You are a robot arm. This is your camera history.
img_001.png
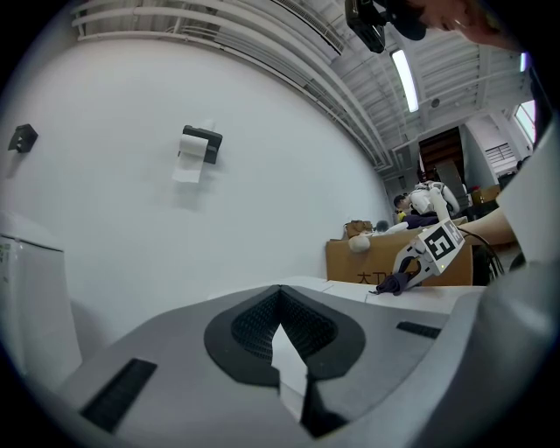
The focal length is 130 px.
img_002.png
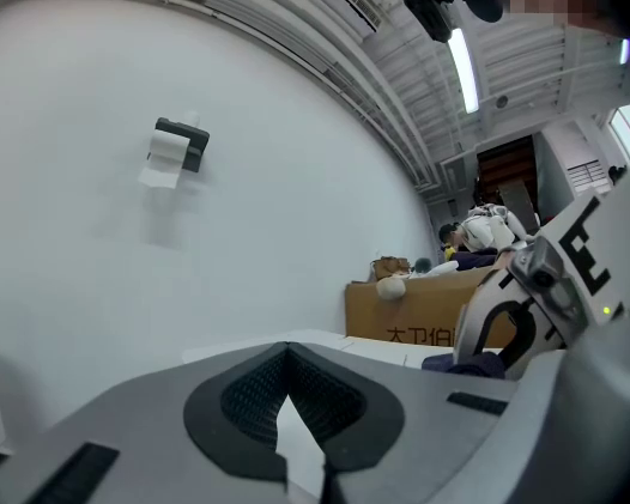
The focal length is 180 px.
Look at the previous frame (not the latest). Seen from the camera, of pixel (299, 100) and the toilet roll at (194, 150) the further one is pixel (299, 100).
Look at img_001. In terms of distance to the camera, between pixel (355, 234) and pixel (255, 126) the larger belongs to pixel (355, 234).
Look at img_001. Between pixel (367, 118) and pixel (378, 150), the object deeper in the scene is pixel (378, 150).
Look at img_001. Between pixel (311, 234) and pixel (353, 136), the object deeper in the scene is pixel (353, 136).
